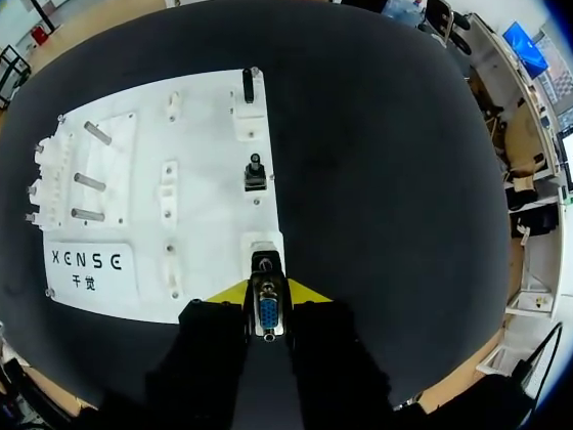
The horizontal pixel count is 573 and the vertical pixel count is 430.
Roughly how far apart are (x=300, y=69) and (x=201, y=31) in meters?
0.161

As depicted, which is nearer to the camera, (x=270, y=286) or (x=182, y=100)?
(x=270, y=286)

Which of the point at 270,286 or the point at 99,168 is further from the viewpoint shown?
the point at 99,168

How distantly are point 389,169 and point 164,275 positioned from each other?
9.69 inches

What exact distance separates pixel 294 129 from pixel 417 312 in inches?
9.74

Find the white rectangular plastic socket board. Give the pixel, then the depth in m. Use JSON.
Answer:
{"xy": [209, 171], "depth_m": 0.178}

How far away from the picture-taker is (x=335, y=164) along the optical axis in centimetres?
20.3

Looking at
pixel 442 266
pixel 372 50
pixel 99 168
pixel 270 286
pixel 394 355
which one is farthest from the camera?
pixel 372 50

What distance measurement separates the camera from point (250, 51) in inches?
8.17

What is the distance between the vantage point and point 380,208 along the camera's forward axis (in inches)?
8.09

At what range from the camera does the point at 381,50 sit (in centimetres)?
24.0

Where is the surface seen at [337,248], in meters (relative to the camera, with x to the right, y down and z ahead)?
(0.047, 0.031, 0.195)

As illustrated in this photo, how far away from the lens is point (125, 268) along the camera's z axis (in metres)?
0.156

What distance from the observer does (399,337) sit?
19.5cm

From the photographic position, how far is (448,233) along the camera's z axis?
21.8 cm

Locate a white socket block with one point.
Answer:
(261, 248)

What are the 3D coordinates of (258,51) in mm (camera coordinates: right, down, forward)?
(-33, -200, 209)

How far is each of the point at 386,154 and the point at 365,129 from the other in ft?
0.115

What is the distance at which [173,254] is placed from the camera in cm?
16.7
